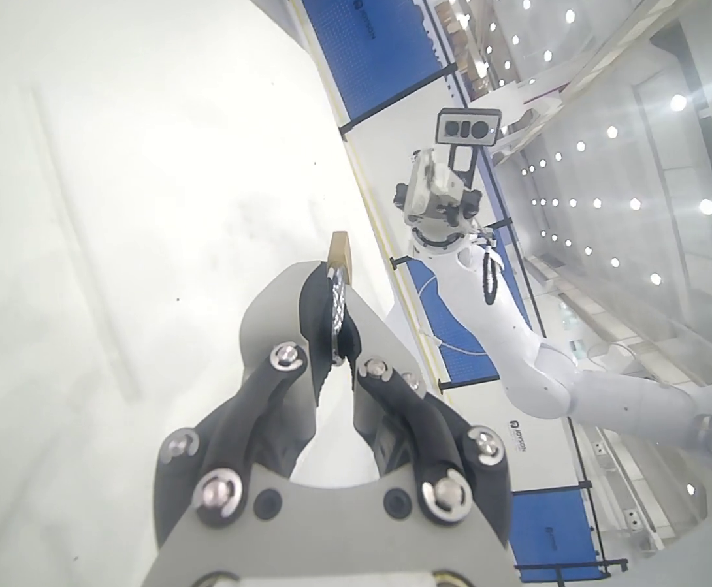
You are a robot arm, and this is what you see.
Looking through the camera, the thin raised strip at (85, 252) is about 0.17 m away.
The range from the camera to the surface at (539, 522) is 3.51 m.
The distance between the lens and the surface at (142, 351) is 0.18 m.
The distance from the camera to the surface at (586, 117) minus the distance to the surface at (416, 314) comes out to 2.03 m.
Between the surface at (374, 23) and the surface at (49, 283), the lens is nearest to the surface at (49, 283).
From the look of it, the surface at (306, 10) is 2.73 m from the camera.
